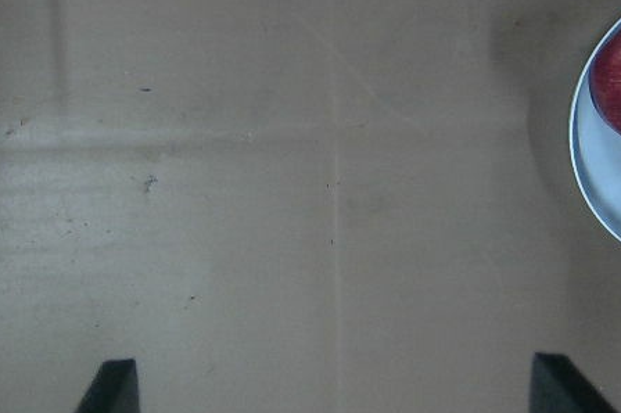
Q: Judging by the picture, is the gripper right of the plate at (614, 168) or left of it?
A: Left
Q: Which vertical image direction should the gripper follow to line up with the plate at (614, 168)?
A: Up
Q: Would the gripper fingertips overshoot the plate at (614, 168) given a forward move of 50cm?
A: Yes
